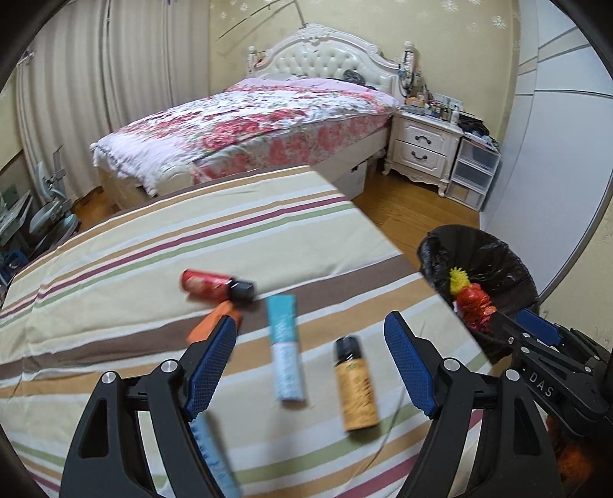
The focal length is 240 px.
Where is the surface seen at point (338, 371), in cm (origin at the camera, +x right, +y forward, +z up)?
(2.0, 15.1, -8.0)

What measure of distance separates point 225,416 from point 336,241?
20.7 centimetres

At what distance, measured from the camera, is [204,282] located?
7.66 inches

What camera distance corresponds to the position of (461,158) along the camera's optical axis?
4.478 feet

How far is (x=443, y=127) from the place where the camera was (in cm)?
126.8

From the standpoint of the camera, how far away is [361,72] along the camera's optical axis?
1.578 m

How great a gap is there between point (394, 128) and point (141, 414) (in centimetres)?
191.3

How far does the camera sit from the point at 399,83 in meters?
1.484

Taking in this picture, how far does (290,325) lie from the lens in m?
0.183

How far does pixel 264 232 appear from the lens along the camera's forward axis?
274 millimetres

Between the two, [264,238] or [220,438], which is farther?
[264,238]

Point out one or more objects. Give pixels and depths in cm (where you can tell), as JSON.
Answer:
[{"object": "pale blue strip", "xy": [213, 452]}, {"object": "amber bottle", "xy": [356, 385], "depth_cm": 13.6}, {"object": "red can", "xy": [208, 283], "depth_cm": 19.4}, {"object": "striped cloth", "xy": [126, 245], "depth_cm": 26.0}, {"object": "orange scrap", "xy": [213, 320]}]

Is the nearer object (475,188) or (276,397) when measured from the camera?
(276,397)

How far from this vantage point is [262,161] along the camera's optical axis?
683 mm

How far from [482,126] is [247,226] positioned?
1823mm

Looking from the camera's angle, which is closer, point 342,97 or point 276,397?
point 276,397

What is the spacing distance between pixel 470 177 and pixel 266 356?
6.182 ft

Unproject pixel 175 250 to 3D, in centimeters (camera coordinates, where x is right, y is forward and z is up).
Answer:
(-16.4, 25.3, 0.9)
